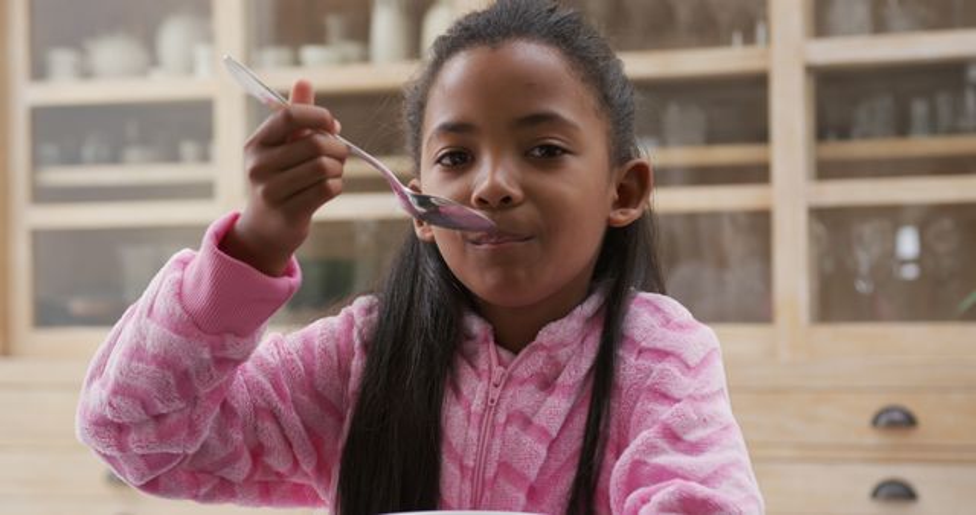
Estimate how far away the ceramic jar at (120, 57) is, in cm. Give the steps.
Edge pixels: (85, 54), (148, 54)
Physical span ≈ 12.9 cm
Apparent span = 148 - 85 = 63 px
Focal length ≈ 1310 px
Depth = focal length · physical span / apparent span = 1310 · 12.9 / 63 = 268.2 cm
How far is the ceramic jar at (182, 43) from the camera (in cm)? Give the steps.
Edge pixels: (182, 12), (182, 74)
Physical span ≈ 12.4 cm
Apparent span = 74 - 12 = 62 px
Depth = focal length · physical span / apparent span = 1310 · 12.4 / 62 = 262.0 cm
